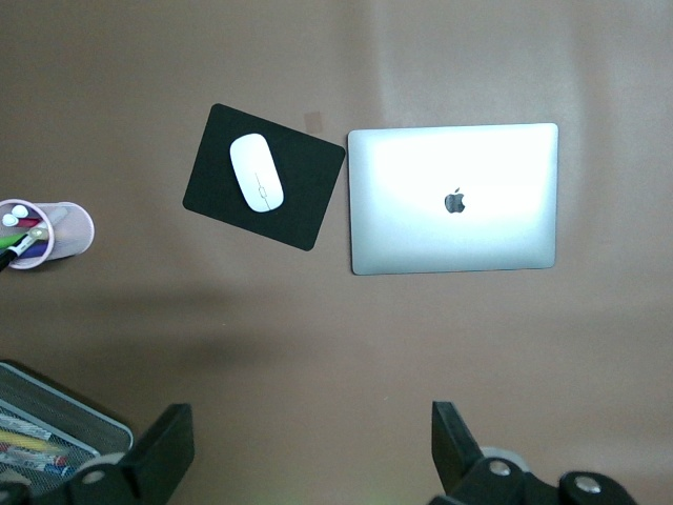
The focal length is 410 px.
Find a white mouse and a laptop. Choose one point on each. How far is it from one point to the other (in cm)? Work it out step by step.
White mouse: at (256, 173), depth ≈ 58.3 cm
Laptop: at (449, 199), depth ≈ 59.6 cm
Offset across the image ≈ 28.3 cm
Depth offset = 59.6 − 58.3 = 1.3 cm
Total distance = √(offset across the image² + depth offset²) = √(28.3² + 1.3²) = 28.3 cm
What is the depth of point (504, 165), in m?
0.589
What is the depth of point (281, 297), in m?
0.628
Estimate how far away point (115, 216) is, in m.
0.618
